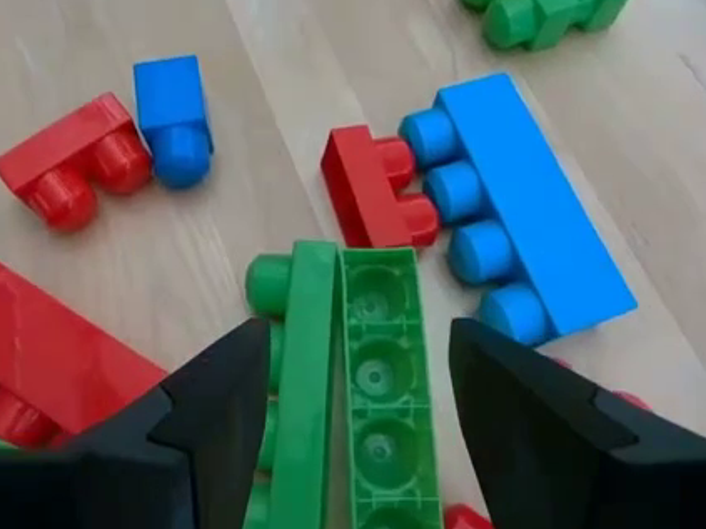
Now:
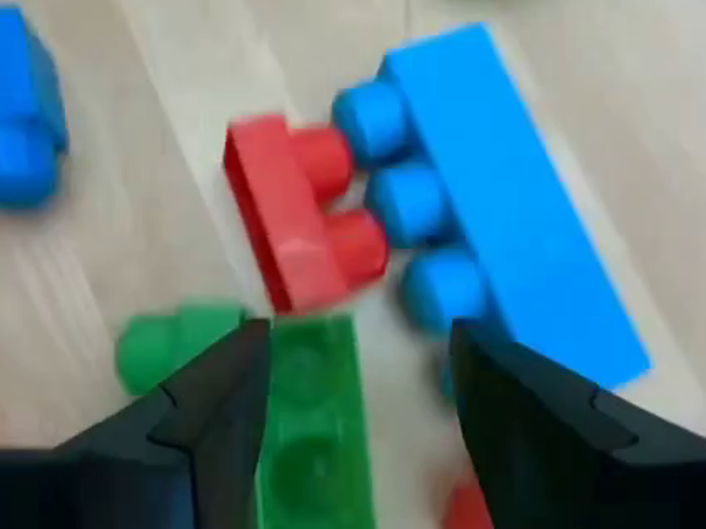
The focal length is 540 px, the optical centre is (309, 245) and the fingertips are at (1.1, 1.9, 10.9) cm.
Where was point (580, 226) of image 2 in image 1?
[583, 213]
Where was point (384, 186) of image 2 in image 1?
[437, 180]
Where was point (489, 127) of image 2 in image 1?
[514, 142]
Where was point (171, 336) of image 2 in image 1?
[287, 267]
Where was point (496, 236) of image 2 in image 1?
[520, 216]
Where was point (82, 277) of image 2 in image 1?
[217, 236]
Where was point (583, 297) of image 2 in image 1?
[586, 261]
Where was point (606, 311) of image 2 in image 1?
[603, 270]
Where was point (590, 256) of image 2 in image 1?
[590, 234]
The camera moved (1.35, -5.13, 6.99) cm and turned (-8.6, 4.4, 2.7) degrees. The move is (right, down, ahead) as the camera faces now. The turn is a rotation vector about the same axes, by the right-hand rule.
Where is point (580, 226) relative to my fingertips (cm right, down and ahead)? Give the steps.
Match in image 1: (583, 213)
Lens distortion: small
Corrected for the turn = (583, 213) rotated by (8.6, -4.4, -2.7) degrees = (534, 121)
Shift in y = 121 - 226 = -105 px
Pixels from centre = 121 - 245 = -124 px
Depth = (focal length * move down - pixels from centre * move ahead) / shift = (540 * (-5.13) - (-124) * 6.99) / (-105) = (-2770.2 - (-866.76)) / (-105) = -1903.44 / (-105) = 18.1 cm
Right of the camera = (x - centre x) * depth / focal length = (580 - 309) * 18.1 / 540 = 9.1 cm
Down from the camera = (y - centre y) * depth / focal length = (226 - 245) * 18.1 / 540 = -0.6 cm
From the fingertips = (right, down, depth) - fingertips = (9.1, -0.6, 18.1) - (1.1, 1.9, 10.9) = (8.0, -2.5, 7.2) cm
Between the fingers? no
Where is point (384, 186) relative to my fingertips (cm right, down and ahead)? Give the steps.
Match in image 1: (437, 180)
Lens distortion: small
Corrected for the turn = (437, 180) rotated by (8.6, -4.4, -2.7) degrees = (392, 92)
Shift in y = 92 - 186 = -94 px
Pixels from centre = 92 - 245 = -153 px
Depth = (focal length * move down - pixels from centre * move ahead) / shift = (540 * (-5.13) - (-153) * 6.99) / (-94) = (-2770.2 - (-1069.47)) / (-94) = -1700.73 / (-94) = 18.1 cm
Right of the camera = (x - centre x) * depth / focal length = (384 - 309) * 18.1 / 540 = 2.5 cm
Down from the camera = (y - centre y) * depth / focal length = (186 - 245) * 18.1 / 540 = -2.0 cm
From the fingertips = (right, down, depth) - fingertips = (2.5, -2.0, 18.1) - (1.1, 1.9, 10.9) = (1.4, -3.9, 7.2) cm
Between the fingers? no
